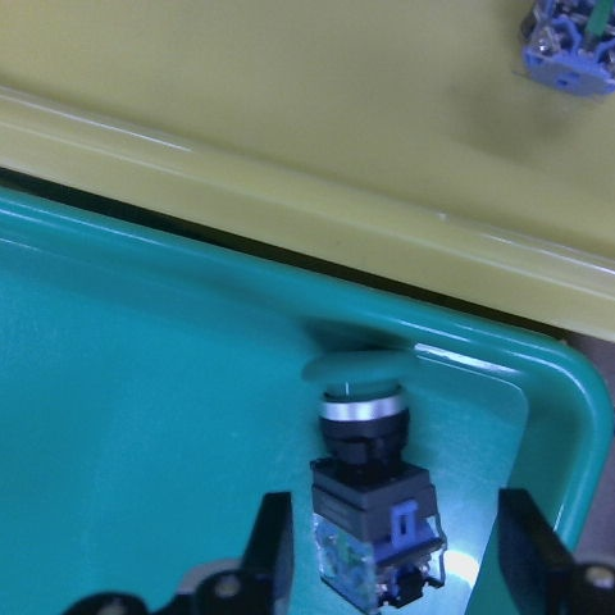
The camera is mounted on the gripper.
- in the cam frame, jaws up or down toward the shallow green plastic tray at (126, 402)
= up
- Which way should the end effector shift to line up with the shallow green plastic tray at (126, 402), left or right?
= left
- Is 6.4 cm more than the distance from the fingertips to the shallow yellow plastic tray at (368, 135)?
= No
- The shallow green plastic tray at (126, 402): still ahead of the fingertips after they advance 8 cm in the direction they face?
= No
